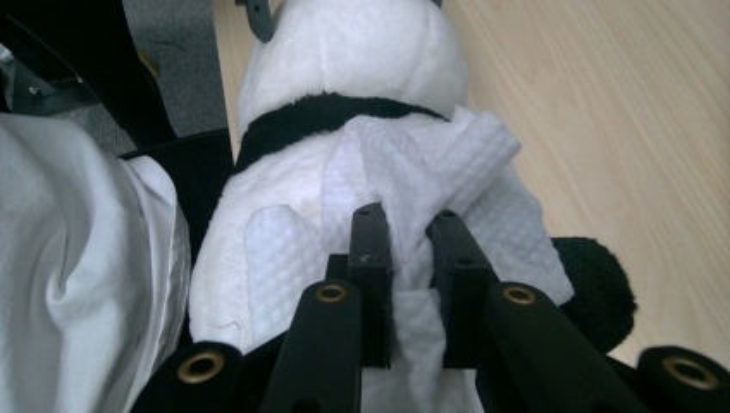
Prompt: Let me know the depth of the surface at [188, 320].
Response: 330mm

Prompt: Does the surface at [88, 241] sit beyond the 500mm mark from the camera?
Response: no

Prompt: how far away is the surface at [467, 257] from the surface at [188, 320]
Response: 319mm

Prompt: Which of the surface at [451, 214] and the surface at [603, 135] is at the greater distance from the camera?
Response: the surface at [603, 135]

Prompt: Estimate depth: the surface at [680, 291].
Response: 226mm

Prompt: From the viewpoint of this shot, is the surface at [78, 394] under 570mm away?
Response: yes

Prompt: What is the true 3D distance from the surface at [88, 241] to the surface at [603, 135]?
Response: 391mm

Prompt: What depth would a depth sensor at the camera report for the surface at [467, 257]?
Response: 80mm

